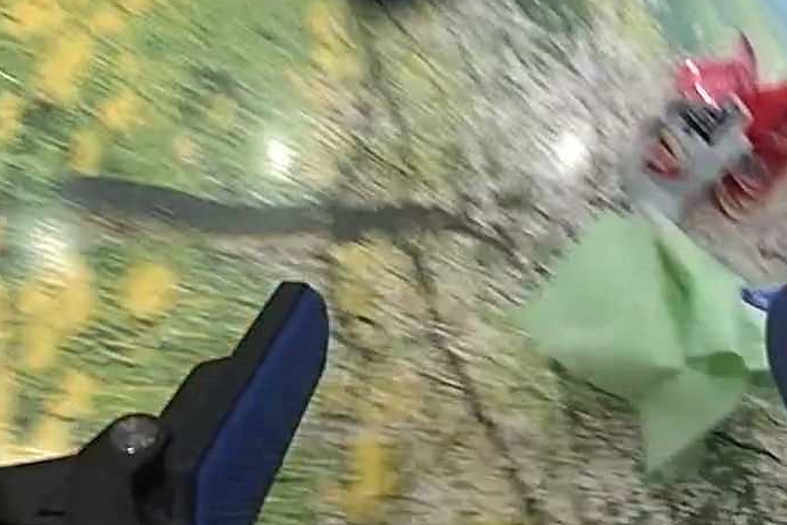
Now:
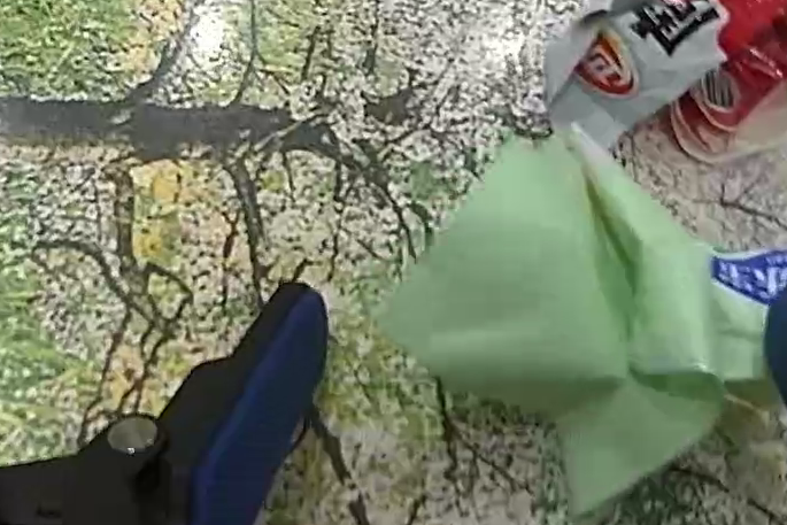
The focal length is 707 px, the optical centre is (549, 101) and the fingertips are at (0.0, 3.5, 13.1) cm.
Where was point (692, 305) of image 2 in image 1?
[729, 319]
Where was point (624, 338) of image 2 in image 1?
[681, 342]
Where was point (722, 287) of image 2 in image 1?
[749, 307]
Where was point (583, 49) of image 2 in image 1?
[647, 148]
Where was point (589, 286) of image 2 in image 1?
[655, 307]
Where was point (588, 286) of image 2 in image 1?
[654, 307]
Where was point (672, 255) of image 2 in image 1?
[714, 284]
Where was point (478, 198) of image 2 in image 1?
[576, 254]
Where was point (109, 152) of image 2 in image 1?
[313, 239]
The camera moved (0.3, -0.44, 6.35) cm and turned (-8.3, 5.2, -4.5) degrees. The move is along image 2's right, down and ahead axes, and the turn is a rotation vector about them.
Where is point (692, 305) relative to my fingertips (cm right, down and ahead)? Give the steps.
In image 1: (729, 319)
Lens distortion: too large to triangulate
Estimated depth ≈ 11.4 cm
Right of the camera = (x - centre x) * depth / focal length = (692 - 549) * 11.4 / 707 = 2.3 cm
Down from the camera = (y - centre y) * depth / focal length = (305 - 101) * 11.4 / 707 = 3.3 cm
Offset = (right, down, depth) - fingertips = (2.3, 3.3, 11.4) - (0.0, 3.5, 13.1) = (2.3, -0.2, -1.7) cm
Between the fingers? maybe
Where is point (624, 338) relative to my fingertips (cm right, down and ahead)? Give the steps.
In image 1: (681, 342)
Lens distortion: small
Without the rotation = (681, 342) rotated by (8.3, -5.2, 4.5) degrees = (597, 237)
Parallax in y = 237 - 338 = -101 px
Pixels from centre = 237 - 101 = 136 px
Depth = (focal length * move down - pixels from centre * move ahead) / parallax = (707 * (-0.44) - 136 * 6.35) / (-101) = (-311.08 - 863.6) / (-101) = -1174.68 / (-101) = 11.6 cm
Right of the camera ≈ 1.3 cm
Down from the camera ≈ 4.1 cm
Offset = (right, down, depth) - fingertips = (1.3, 4.1, 11.6) - (0.0, 3.5, 13.1) = (1.3, 0.6, -1.5) cm
Between the fingers? yes
